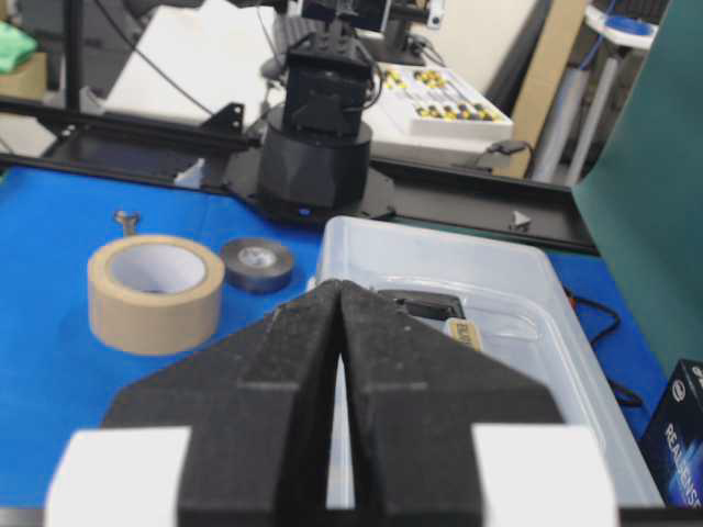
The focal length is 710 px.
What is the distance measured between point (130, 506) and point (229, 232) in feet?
2.271

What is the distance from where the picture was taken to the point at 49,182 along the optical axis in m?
0.774

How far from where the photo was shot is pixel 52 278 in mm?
628

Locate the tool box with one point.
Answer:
(462, 270)

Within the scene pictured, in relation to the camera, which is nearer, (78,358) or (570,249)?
(78,358)

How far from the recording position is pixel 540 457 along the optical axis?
0.252ft

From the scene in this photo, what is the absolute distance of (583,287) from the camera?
0.781 metres

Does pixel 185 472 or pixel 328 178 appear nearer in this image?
pixel 185 472

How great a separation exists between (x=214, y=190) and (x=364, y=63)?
0.242 m

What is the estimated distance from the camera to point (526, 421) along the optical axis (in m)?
0.080

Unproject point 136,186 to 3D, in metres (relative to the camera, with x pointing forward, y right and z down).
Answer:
(0.803, -0.236, -0.099)

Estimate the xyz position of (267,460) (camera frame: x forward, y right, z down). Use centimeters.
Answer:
(7.9, -0.9, 2.1)

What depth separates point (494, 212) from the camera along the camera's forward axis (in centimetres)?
91.1

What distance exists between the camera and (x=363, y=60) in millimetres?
686

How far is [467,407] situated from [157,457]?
0.035m

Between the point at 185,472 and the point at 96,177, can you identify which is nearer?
the point at 185,472

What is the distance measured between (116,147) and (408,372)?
2.828ft

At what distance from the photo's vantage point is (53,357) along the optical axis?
0.542 metres
